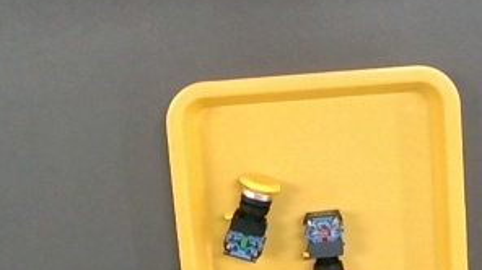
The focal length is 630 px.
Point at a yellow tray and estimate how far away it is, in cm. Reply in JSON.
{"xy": [362, 143], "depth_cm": 59.6}
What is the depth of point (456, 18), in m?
0.58
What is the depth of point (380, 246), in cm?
60.7
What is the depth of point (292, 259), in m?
0.61
